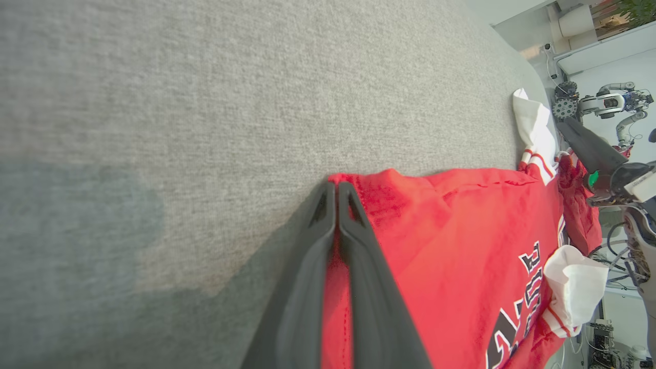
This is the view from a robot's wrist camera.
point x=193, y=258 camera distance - 7.0 cm
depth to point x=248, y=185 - 8.2 cm
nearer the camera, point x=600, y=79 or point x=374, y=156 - point x=374, y=156
